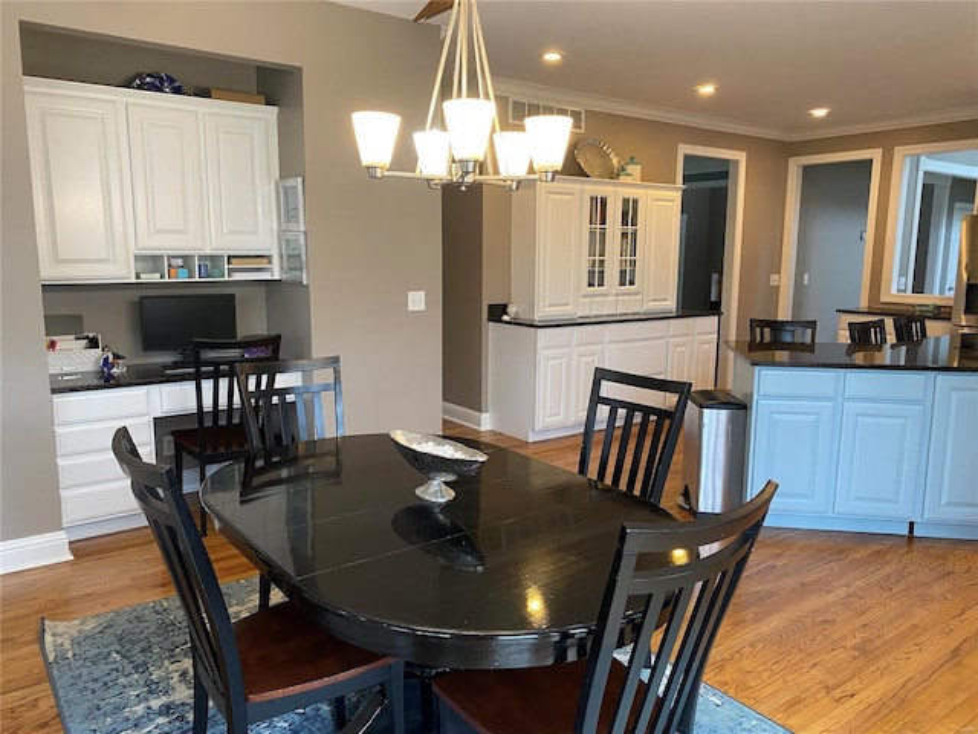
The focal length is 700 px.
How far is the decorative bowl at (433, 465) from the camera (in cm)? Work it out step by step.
Opposite edges: (389, 435), (487, 460)
Physical size ~ 28.6 cm
Size in pixels = sqrt((487 - 389)**2 + (460 - 435)**2) = 101 px
Distance = focal length * physical size / size in pixels = 700 * 28.6 / 101 = 198.2 cm
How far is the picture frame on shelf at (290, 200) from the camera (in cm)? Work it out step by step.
Opposite edges: (289, 177), (291, 230)
Physical size ~ 29.7 cm
Size in pixels = sqrt((291 - 289)**2 + (230 - 177)**2) = 53 px
Distance = focal length * physical size / size in pixels = 700 * 29.7 / 53 = 392.3 cm
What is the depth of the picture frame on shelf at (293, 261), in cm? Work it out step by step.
Opposite edges: (292, 231), (294, 283)
Physical size ~ 28.9 cm
Size in pixels = sqrt((294 - 292)**2 + (283 - 231)**2) = 52 px
Distance = focal length * physical size / size in pixels = 700 * 28.9 / 52 = 389.0 cm
